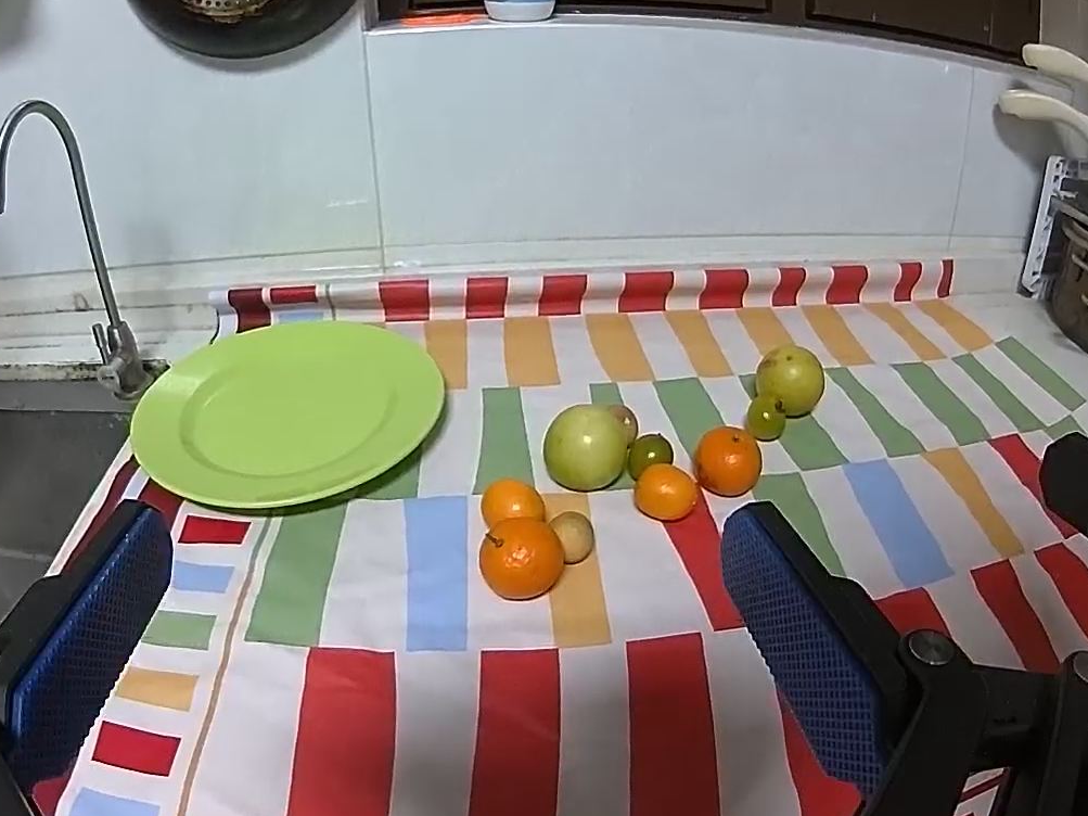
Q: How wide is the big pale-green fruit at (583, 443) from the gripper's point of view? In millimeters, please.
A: 48 mm.
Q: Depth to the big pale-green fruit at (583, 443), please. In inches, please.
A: 14.4 in.
